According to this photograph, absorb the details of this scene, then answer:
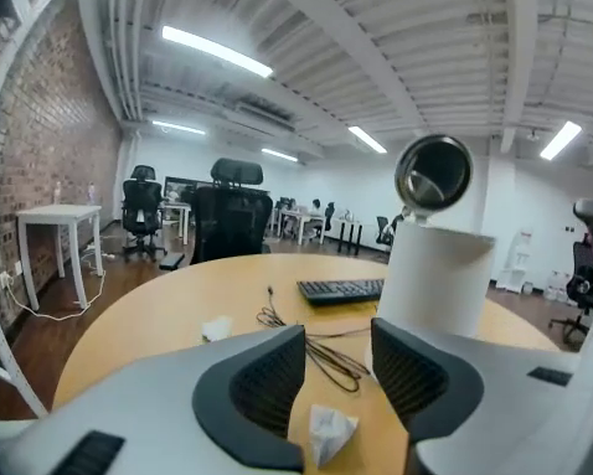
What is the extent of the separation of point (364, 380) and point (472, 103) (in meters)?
3.551

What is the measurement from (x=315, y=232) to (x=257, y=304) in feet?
14.629

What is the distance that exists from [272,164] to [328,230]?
2.740 m

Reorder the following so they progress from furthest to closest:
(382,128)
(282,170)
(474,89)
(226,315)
(282,170), (382,128), (474,89), (226,315)

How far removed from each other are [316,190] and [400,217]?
8.883 ft

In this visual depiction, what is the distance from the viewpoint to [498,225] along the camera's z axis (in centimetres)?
224.9

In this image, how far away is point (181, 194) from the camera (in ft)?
13.815

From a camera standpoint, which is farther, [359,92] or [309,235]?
[309,235]

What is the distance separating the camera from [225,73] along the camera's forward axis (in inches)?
85.77

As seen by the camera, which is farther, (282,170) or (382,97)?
(282,170)

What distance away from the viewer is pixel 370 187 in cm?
424.9

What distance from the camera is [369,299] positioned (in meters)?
0.436

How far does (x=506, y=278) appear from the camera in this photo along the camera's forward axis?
2.064m

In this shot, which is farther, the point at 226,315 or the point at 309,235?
the point at 309,235

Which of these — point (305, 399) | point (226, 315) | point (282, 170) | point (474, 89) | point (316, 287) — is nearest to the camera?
point (305, 399)

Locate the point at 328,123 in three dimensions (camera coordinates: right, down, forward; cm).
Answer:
(54.8, -226.7, 332.9)

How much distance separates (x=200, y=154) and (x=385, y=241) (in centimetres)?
471.3

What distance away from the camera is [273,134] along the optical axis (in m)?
4.101

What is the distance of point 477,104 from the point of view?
158.7 centimetres

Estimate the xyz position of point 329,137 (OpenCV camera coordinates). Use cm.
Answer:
(75.3, -255.5, 434.9)

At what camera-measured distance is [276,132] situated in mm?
3837

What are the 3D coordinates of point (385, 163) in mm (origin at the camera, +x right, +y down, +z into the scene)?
(2047, -1796, 3915)

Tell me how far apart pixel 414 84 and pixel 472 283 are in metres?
3.077
